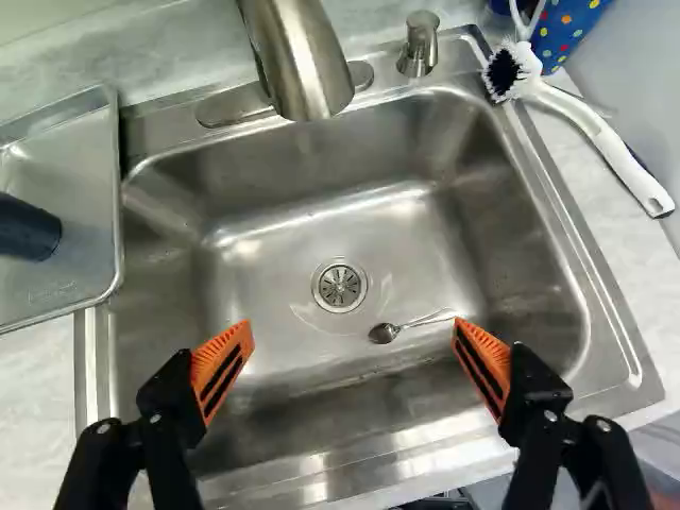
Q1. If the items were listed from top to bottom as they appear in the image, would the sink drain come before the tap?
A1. no

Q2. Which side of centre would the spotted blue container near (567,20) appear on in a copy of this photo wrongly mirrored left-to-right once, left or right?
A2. left

